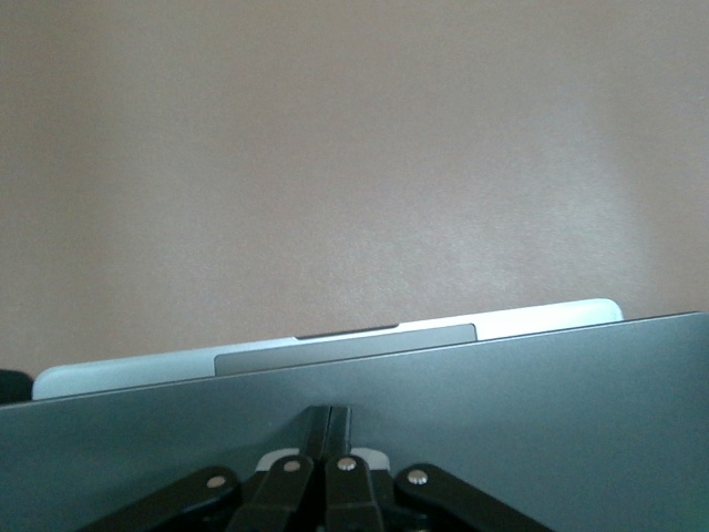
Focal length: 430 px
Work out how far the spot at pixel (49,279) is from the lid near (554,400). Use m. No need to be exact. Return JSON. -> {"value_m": 0.25}
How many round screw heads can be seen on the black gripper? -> Four screw heads
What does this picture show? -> It shows a black gripper in front of a large grey panel that looks like the back of an open laptop's screen, with a plain beige surface beyond.
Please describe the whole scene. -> A plain beige surface fills the upper part of the view, with a soft shine on the right. Below it is the silver edge of what looks like a laptop, partly hidden by a wide dark grey panel. A black gripper reaches in from the bottom, and a small part of a black object shows at the left edge.
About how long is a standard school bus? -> A full-size school bus is usually about 11 to 12 metres long.
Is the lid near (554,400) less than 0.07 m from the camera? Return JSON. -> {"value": false}
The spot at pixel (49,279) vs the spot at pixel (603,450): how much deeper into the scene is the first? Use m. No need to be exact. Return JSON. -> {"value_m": 0.05}
